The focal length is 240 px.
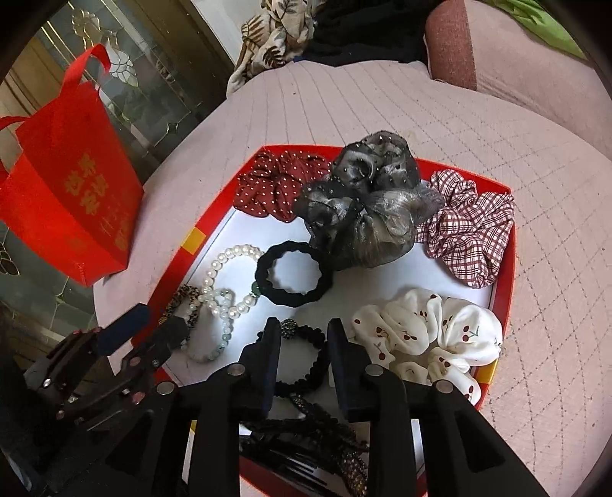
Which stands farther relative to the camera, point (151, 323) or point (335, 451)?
point (151, 323)

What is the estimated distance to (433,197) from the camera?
127 millimetres

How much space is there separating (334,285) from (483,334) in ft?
0.347

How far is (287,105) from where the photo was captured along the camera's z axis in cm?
35.9

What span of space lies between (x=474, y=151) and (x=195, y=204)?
36.3 centimetres

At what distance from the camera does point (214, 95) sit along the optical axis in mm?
789

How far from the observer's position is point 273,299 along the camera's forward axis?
16.5 centimetres

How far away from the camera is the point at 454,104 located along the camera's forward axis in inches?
9.15

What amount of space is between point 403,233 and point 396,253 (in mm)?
12

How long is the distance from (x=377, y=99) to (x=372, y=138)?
0.241 m

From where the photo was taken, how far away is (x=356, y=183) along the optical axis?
0.463 feet

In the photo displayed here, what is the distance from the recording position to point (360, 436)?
11.1cm

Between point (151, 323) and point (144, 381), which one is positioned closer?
point (144, 381)

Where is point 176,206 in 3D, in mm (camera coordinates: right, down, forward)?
(-196, -89, 323)

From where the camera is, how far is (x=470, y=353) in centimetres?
8.7

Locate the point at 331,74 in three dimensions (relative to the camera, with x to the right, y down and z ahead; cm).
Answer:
(6.0, -39.0, 36.6)

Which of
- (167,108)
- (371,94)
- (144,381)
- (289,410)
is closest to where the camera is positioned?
(144,381)

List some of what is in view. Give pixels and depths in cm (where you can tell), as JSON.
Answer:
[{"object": "grey sheer scrunchie", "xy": [367, 203], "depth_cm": 13.3}, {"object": "white cherry-print scrunchie", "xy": [428, 337], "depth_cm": 10.7}, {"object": "pink quilted cushion", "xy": [383, 107], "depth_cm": 27.0}, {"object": "red gift bag", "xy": [73, 207]}, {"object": "black braided hair tie", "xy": [302, 356]}, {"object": "red plaid scrunchie", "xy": [471, 226], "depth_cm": 12.4}]
